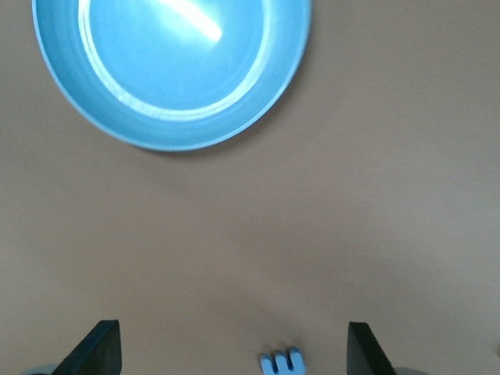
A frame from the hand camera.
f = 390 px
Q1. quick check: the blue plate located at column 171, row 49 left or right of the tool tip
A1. I'd say left.

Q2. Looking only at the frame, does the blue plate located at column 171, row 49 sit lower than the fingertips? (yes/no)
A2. No.

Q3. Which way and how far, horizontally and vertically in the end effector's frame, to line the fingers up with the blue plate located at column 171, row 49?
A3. Shift 5.7 cm to the left and 16.5 cm up.

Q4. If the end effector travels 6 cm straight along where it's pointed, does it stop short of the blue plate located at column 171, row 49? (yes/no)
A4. Yes

